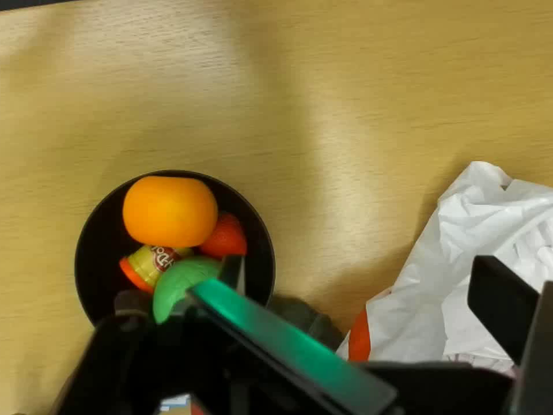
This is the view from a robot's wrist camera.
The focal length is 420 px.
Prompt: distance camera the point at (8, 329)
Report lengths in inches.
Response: 17.2

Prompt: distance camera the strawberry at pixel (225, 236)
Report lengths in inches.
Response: 15.4

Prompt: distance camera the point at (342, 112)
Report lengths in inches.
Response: 16.6

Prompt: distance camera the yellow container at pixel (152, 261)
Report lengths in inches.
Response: 15.1

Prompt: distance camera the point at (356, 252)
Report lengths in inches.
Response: 17.0

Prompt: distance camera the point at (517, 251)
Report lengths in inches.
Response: 15.5

